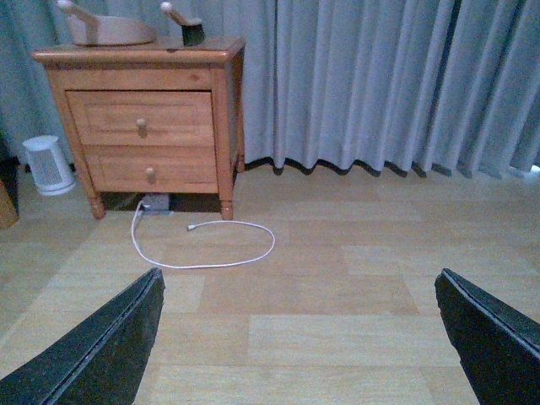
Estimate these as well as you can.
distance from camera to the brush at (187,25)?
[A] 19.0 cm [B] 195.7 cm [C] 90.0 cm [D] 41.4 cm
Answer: C
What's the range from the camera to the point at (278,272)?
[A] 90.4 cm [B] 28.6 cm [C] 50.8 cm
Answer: A
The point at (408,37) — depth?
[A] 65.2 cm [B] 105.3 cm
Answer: B
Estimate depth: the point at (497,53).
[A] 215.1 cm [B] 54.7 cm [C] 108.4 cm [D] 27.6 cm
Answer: C
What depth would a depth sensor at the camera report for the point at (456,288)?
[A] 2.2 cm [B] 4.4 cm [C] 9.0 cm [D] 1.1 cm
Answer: C
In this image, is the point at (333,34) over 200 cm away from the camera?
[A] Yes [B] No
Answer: B
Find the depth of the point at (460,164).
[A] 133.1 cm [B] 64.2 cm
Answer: A
